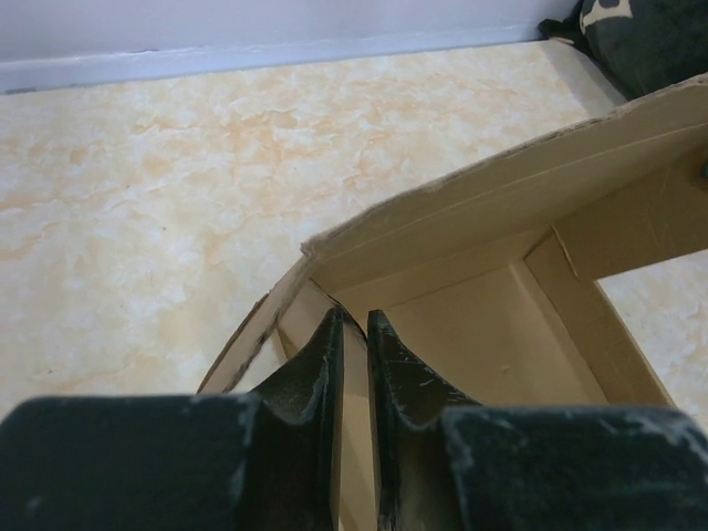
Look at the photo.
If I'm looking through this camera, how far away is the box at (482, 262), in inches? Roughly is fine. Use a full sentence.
The scene depth at the box is 15 inches.
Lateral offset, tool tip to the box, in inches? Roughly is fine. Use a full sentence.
To be in line with the box, the fingertips should slide 4 inches to the right.
